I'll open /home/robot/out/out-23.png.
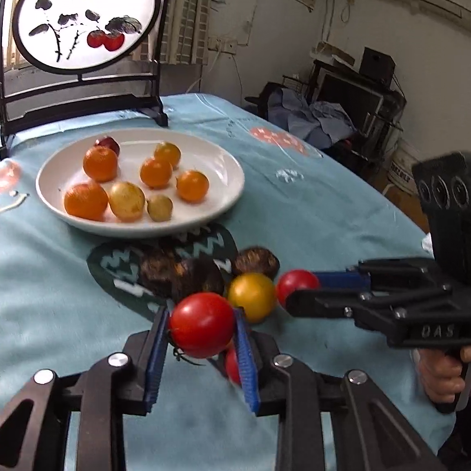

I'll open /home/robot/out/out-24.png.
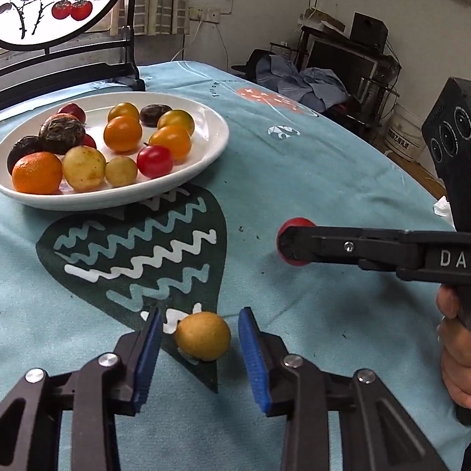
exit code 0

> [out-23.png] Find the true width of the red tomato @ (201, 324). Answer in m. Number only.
0.031
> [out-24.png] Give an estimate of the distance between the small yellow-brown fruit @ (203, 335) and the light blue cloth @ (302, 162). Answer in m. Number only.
0.250
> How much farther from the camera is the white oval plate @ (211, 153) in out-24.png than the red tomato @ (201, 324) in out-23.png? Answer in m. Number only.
0.090
